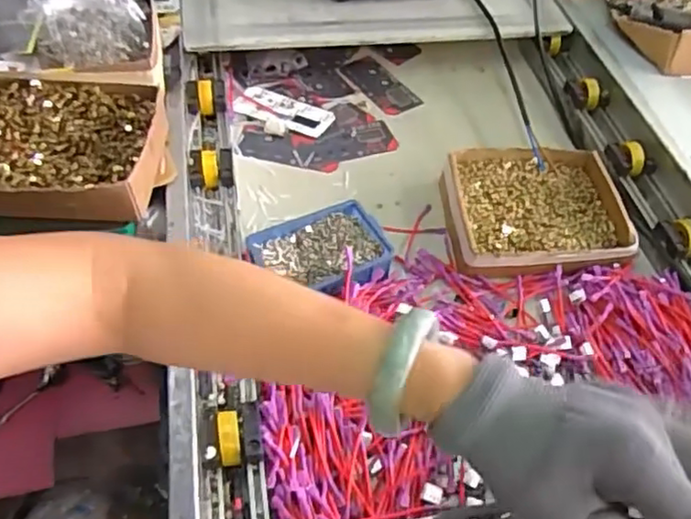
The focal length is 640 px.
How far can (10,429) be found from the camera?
0.949 metres

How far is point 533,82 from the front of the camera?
1.047m

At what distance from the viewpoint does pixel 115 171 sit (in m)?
0.680

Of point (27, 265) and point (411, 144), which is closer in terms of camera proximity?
point (27, 265)

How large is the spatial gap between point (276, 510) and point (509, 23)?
2.700 ft

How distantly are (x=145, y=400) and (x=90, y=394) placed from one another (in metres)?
0.079

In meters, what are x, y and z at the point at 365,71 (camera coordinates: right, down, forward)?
(0.035, -0.311, 1.060)

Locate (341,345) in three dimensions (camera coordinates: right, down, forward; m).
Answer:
(-0.001, 0.044, 0.331)

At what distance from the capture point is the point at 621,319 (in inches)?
27.62

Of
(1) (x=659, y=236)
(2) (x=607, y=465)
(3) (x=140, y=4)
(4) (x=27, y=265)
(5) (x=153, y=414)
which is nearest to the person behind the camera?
(2) (x=607, y=465)

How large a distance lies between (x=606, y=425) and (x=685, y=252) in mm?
545

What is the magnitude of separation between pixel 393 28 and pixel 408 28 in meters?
0.024

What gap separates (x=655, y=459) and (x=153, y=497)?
3.552 ft

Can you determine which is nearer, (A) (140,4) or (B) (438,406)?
(B) (438,406)

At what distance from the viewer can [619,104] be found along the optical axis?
3.127 ft

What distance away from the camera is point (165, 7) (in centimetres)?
97.9

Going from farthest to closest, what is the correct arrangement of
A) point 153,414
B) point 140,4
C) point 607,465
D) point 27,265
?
point 153,414 > point 140,4 > point 27,265 > point 607,465

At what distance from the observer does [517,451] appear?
0.295 metres

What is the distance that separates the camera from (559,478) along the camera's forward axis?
28.5 centimetres

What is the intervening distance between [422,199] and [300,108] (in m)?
0.257

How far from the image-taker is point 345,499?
581mm

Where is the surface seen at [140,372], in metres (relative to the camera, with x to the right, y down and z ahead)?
(-0.314, 0.176, 1.014)

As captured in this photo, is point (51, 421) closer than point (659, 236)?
No
